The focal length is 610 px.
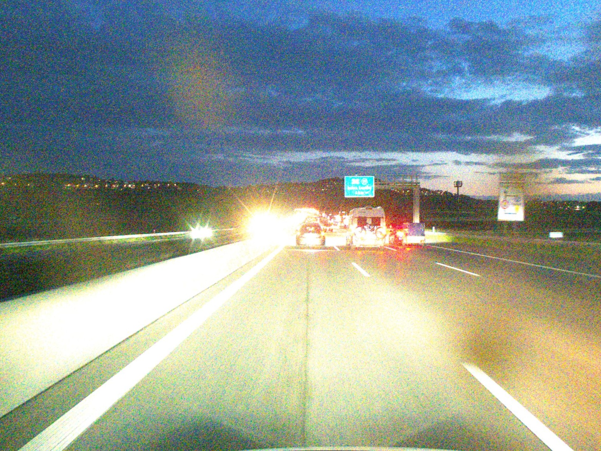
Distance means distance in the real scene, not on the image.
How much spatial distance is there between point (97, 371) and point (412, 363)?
133 inches

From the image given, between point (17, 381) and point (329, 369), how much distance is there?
9.83 ft

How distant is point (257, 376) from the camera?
617 centimetres

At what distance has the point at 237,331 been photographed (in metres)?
8.71

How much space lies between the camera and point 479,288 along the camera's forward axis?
14.8 m

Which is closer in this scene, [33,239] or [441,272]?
[441,272]

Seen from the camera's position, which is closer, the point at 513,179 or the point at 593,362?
the point at 593,362

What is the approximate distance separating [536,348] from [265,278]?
10.5 metres

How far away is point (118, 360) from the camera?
6.88 m

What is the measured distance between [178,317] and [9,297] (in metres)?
3.51

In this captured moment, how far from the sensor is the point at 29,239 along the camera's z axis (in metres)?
50.9

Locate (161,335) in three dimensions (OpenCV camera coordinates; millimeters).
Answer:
(-1923, 1443, 8480)

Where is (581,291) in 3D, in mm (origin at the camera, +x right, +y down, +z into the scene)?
(6846, 1520, 14518)

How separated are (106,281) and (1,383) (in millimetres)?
2827

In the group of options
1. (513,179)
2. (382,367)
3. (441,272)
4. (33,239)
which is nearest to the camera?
(382,367)

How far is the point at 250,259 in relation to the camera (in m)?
24.1

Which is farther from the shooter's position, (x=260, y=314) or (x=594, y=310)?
(x=594, y=310)

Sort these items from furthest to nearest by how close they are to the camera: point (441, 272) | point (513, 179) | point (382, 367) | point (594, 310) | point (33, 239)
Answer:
1. point (33, 239)
2. point (513, 179)
3. point (441, 272)
4. point (594, 310)
5. point (382, 367)

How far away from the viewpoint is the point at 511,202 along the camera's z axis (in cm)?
4434

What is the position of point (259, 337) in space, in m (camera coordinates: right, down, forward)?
(-0.55, 1.46, 8.35)

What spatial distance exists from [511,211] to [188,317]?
127ft

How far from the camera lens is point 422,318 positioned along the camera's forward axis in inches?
396

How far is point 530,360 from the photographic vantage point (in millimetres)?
6957
